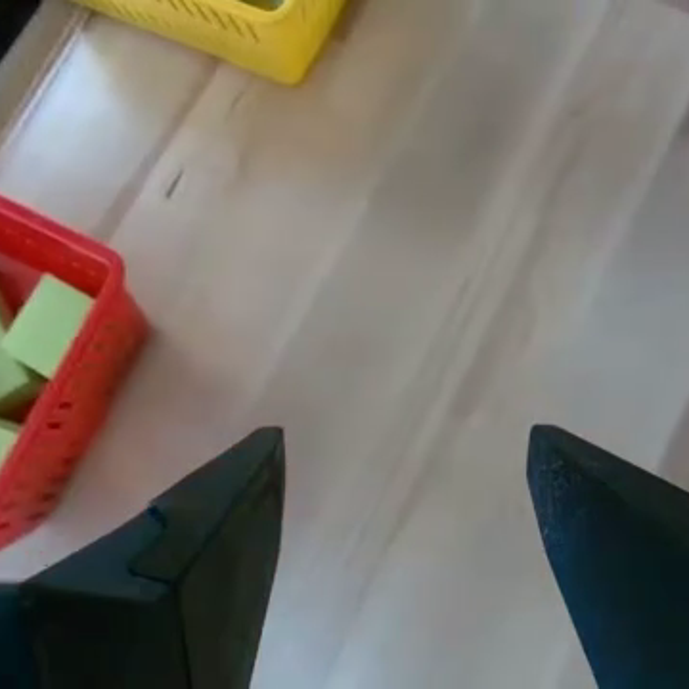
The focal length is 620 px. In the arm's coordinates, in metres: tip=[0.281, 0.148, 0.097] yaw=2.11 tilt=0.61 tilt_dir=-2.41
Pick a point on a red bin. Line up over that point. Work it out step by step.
Red bin: at (58, 393)
Going straight down, the gripper lands at: (432, 482)
Error right in the picture ≈ -0.111 m
Error up in the picture ≈ 0.025 m
Picture right, in the arm's axes = (cos(yaw), sin(yaw)) = (cos(2.11), sin(2.11)) = (-0.513, 0.858)
Picture up, in the arm's axes = (-sin(yaw), cos(yaw)) = (-0.858, -0.513)
Move = error right × picture right + error up × picture up = -0.111 × (-0.513, 0.858) + 0.025 × (-0.858, -0.513) = (0.035, -0.108) m
New position = tip + move = (0.281, 0.148) + (0.035, -0.108) = (0.316, 0.040) m
Distance to move = √(0.035² + (-0.108)²) = 0.114 m
Already lined up (within 0.02 m)? 0.114 ≥ 0.02, so no
